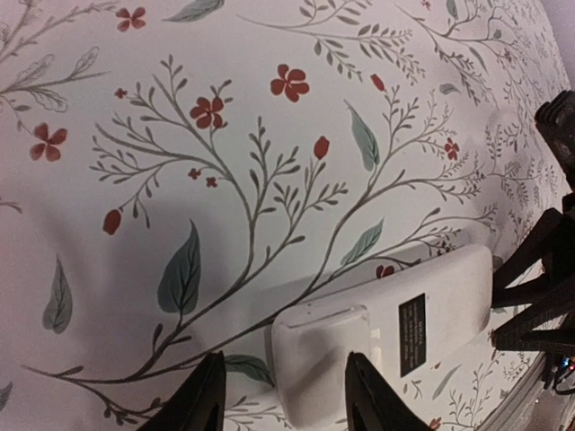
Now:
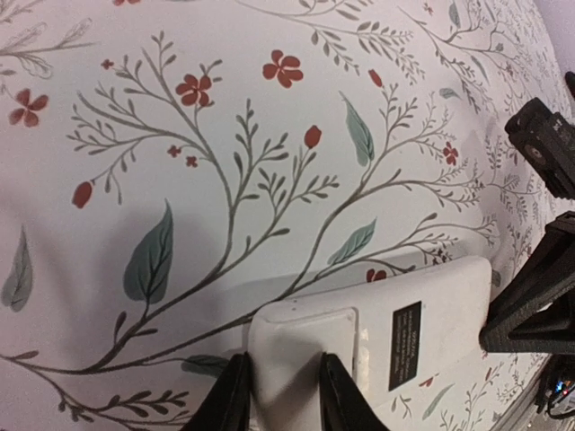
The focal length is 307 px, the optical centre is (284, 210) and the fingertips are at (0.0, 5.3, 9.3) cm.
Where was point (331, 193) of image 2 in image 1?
[341, 199]
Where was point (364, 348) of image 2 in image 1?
[374, 341]
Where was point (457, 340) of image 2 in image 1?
[462, 325]
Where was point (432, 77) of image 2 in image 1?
[432, 74]
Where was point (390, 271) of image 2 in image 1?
[397, 266]
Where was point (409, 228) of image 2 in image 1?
[414, 224]
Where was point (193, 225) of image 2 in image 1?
[217, 240]
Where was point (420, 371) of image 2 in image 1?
[429, 356]
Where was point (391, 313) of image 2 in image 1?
[397, 307]
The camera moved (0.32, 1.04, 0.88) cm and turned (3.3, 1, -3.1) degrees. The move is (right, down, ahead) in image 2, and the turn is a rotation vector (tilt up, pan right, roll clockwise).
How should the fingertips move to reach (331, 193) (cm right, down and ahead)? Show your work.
In image 1: (341, 199)
Lens distortion: small
Without the rotation = (341, 199) rotated by (-3.3, -1, 3.1) degrees = (336, 220)
Disparity in y = 220 − 193 = 27 px
Pixels from centre = 220 − 210 = 10 px
Depth = (focal length × move down − pixels from centre × move ahead) / disparity = (307 × 1.04 − 10 × 0.88) / 27 = (319.28 − 8.8) / 27 = 310.48 / 27 = 11.5 cm
Right of the camera = (x − centre x) × depth / focal length = (331 − 284) × 11.5 / 307 = 1.8 cm
Down from the camera = (y − centre y) × depth / focal length = (193 − 210) × 11.5 / 307 = -0.6 cm
From the fingertips = (right, down, depth) − fingertips = (1.8, -0.6, 11.5) − (0.0, 5.3, 9.3) = (1.8, -5.9, 2.2) cm
Would closing now pinch that exact spot? no
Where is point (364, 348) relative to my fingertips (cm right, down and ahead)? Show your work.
In image 1: (374, 341)
Lens distortion: too large to triangulate
Estimated depth ≈ 9.7 cm
Right of the camera ≈ 2.8 cm
Down from the camera ≈ 4.8 cm
From the fingertips = (right, down, depth) − fingertips = (2.8, 4.8, 9.7) − (0.0, 5.3, 9.3) = (2.8, -0.5, 0.4) cm
Would closing now pinch that exact spot? maybe
